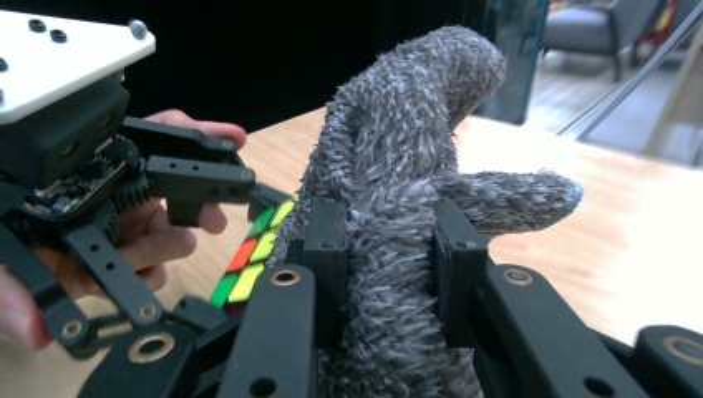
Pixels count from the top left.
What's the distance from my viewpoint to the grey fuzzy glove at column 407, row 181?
Somewhere near 91mm.
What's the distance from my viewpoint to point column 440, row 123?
Somewhere near 101mm.
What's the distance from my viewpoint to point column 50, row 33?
Somewhere near 116mm.
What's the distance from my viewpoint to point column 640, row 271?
Somewhere near 280mm.
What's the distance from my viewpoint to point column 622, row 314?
Somewhere near 248mm.
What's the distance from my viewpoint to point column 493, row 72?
Somewhere near 134mm.
